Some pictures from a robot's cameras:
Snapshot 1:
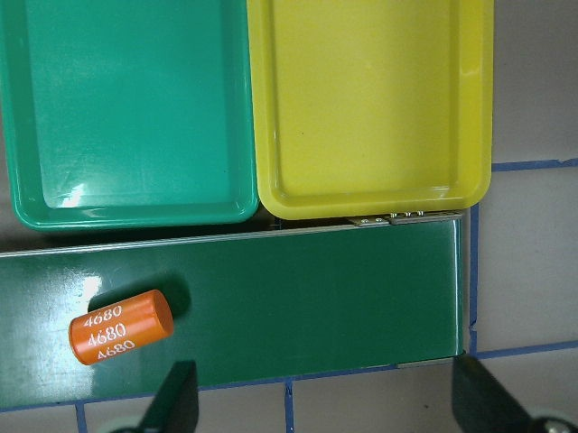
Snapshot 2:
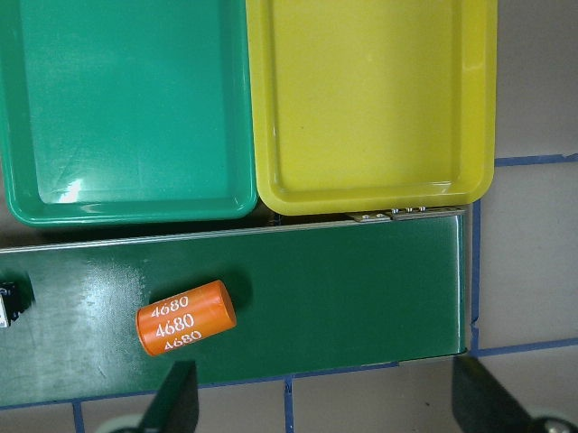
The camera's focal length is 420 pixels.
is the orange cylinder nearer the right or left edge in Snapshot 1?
Left.
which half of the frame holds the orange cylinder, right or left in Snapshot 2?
Left.
